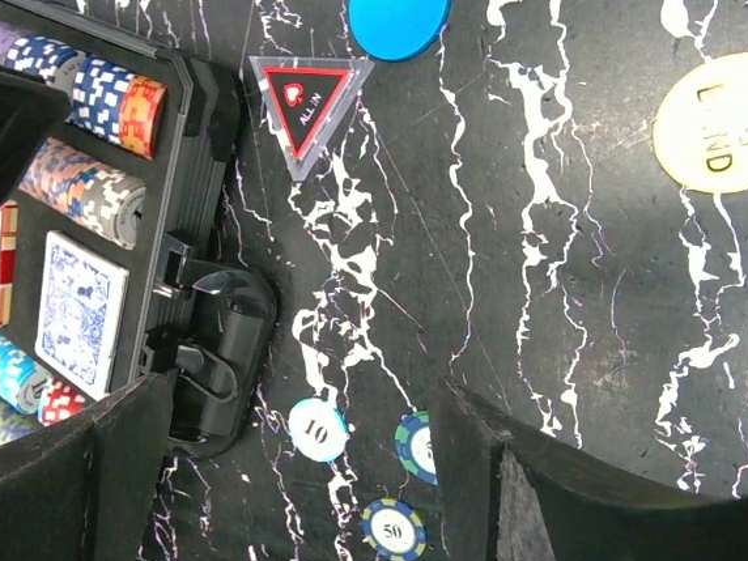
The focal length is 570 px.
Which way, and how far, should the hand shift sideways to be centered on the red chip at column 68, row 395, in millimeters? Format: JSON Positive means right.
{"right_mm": -162}

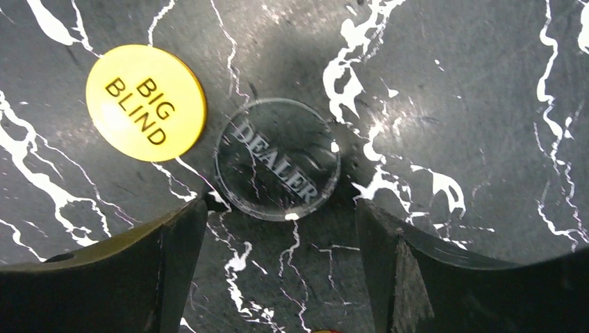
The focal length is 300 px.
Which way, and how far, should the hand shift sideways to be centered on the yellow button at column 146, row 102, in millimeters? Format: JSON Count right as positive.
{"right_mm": -56}

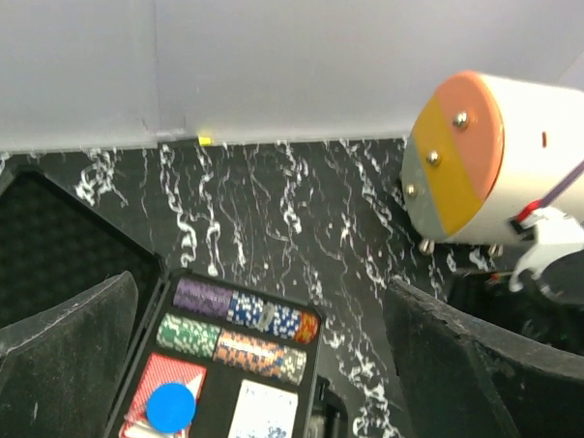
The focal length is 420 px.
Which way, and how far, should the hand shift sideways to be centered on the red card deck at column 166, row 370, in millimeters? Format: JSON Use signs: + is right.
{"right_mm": -104}

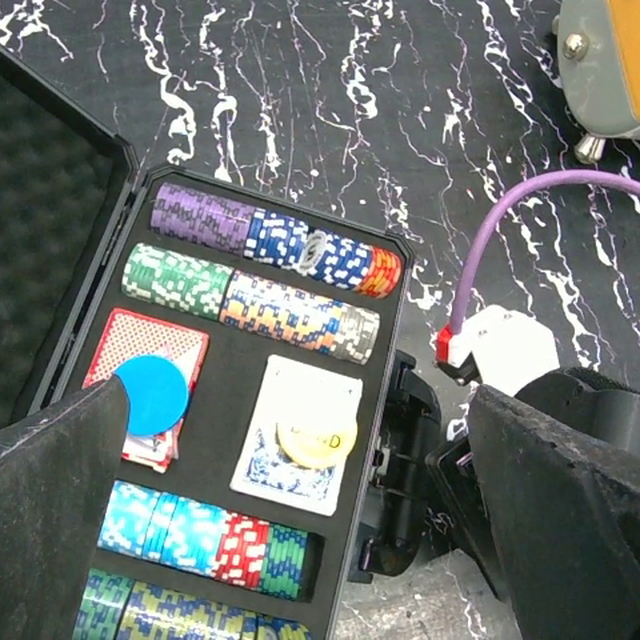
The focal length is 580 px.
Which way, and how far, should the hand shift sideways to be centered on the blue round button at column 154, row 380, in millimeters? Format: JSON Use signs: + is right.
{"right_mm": -88}

